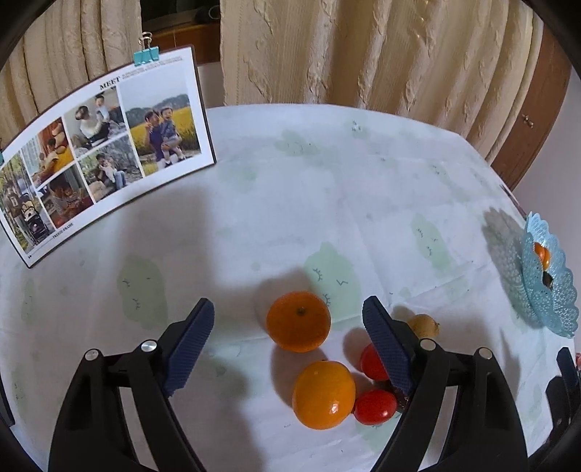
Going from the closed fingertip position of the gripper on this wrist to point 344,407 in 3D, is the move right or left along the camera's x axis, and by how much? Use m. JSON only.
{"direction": "right", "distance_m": 0.031}

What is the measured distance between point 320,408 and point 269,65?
59.7cm

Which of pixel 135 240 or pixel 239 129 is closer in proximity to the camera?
pixel 135 240

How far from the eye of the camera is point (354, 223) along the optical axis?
8.06 inches

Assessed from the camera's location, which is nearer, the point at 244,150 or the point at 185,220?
the point at 185,220

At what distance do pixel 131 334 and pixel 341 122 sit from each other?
0.37m

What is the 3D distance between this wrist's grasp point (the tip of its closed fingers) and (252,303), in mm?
37

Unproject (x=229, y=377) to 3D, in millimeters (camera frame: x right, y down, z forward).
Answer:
(-39, 91, 123)

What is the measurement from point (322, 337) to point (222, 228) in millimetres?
123

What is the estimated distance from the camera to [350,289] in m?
0.17

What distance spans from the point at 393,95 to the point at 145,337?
73.8cm

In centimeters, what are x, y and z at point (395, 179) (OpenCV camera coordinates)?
(13.5, -7.5, 25.2)

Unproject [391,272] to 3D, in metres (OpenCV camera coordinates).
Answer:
(0.090, 0.029, 0.178)

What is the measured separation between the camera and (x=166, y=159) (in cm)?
20.1

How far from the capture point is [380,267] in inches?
7.07

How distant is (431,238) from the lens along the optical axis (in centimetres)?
20.4

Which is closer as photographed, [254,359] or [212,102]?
[254,359]

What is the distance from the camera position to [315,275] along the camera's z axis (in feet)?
0.56

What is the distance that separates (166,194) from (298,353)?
0.20 meters

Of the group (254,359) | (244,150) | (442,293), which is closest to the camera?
(254,359)

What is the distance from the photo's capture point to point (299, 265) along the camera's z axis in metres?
0.18

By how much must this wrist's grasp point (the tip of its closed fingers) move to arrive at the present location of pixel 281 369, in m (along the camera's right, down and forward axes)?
(-0.004, 0.051, -0.001)

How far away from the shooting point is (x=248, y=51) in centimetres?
37.3

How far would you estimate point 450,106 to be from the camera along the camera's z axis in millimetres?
520

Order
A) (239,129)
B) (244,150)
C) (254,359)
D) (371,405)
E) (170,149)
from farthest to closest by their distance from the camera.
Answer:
(239,129), (244,150), (170,149), (254,359), (371,405)

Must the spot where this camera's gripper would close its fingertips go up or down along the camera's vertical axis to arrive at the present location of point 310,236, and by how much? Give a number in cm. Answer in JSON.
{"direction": "up", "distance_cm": 3.7}

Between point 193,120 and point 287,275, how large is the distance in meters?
0.18
